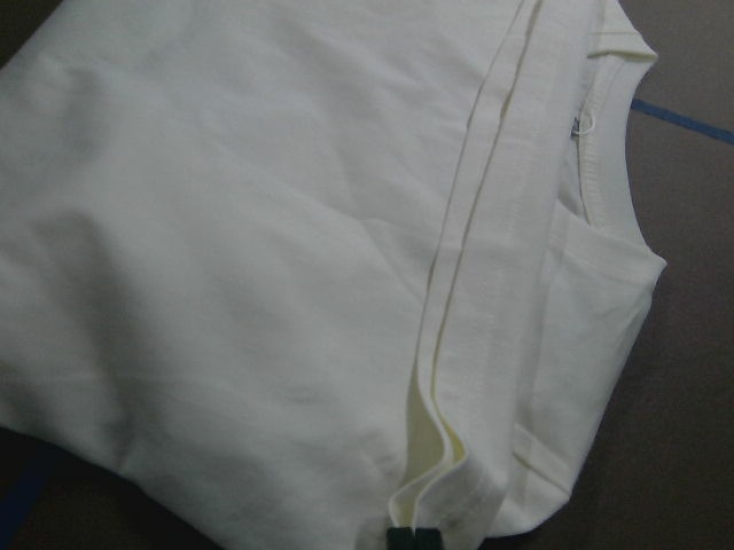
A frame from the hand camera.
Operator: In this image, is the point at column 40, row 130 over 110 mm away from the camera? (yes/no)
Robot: yes
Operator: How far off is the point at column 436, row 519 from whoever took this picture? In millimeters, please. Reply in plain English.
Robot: Roughly 177 mm from the viewpoint.
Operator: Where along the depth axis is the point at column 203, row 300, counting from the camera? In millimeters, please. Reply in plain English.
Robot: 198 mm from the camera.
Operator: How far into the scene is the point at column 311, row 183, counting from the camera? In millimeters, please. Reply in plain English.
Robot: It's about 253 mm away.
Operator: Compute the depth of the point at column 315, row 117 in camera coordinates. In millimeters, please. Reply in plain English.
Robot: The camera is 274 mm from the point at column 315, row 117.
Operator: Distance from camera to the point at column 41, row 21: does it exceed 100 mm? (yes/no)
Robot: yes
